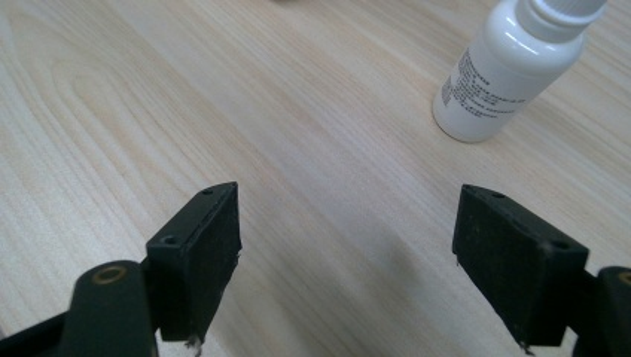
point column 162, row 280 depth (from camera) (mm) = 62
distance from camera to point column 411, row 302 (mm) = 118
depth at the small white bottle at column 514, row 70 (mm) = 102
